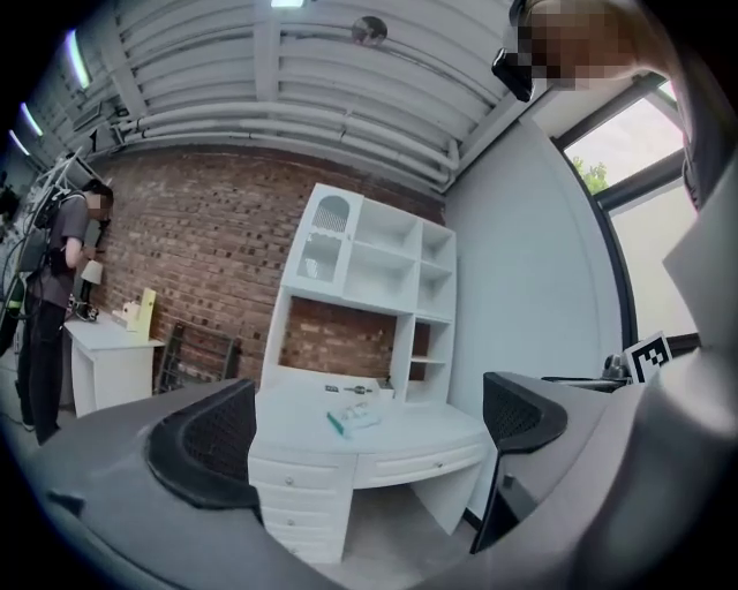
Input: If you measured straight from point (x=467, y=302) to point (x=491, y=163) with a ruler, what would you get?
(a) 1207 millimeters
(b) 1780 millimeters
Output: (a) 1207 millimeters
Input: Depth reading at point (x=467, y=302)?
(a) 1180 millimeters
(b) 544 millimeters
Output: (a) 1180 millimeters
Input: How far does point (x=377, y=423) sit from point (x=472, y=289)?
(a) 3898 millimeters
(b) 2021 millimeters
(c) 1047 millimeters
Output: (c) 1047 millimeters
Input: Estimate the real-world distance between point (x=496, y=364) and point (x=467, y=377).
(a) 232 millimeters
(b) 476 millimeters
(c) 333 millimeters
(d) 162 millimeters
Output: (a) 232 millimeters
